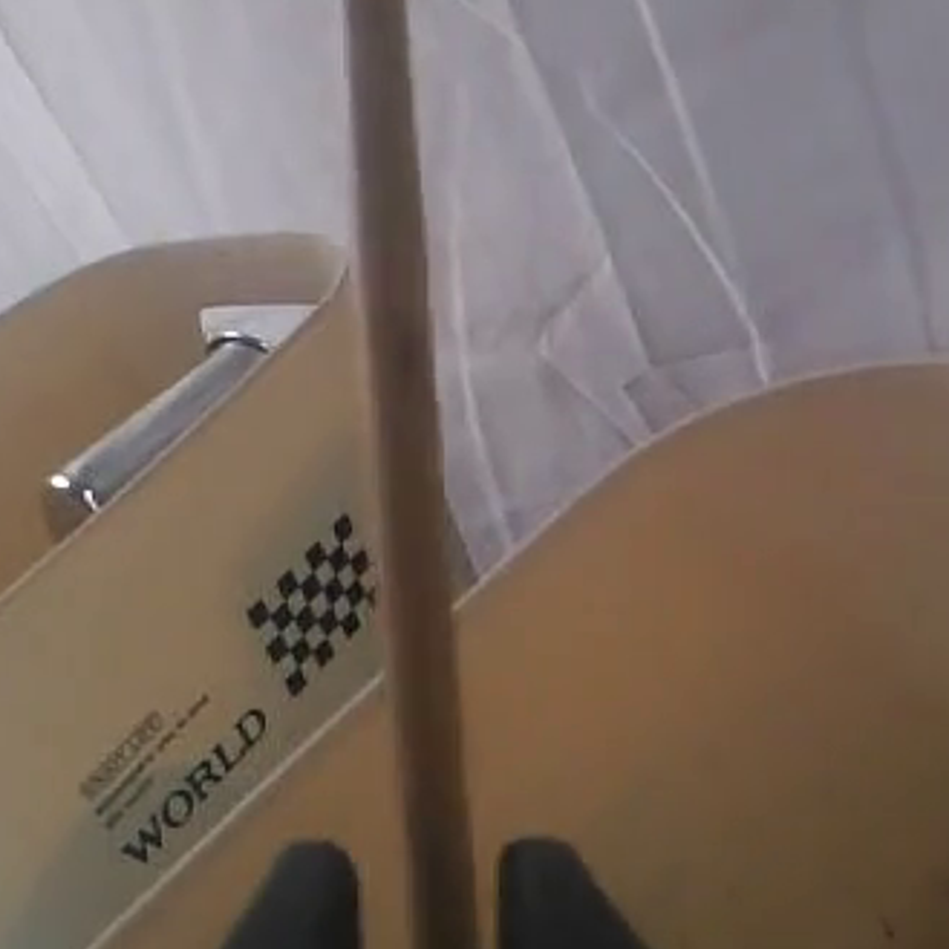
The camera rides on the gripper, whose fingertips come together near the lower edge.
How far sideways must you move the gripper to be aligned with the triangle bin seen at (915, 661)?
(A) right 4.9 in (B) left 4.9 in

(A) right 4.9 in

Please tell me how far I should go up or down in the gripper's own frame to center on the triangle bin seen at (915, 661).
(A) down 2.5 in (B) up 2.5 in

(A) down 2.5 in

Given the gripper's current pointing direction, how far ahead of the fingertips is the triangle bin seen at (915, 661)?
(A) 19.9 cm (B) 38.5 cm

(A) 19.9 cm

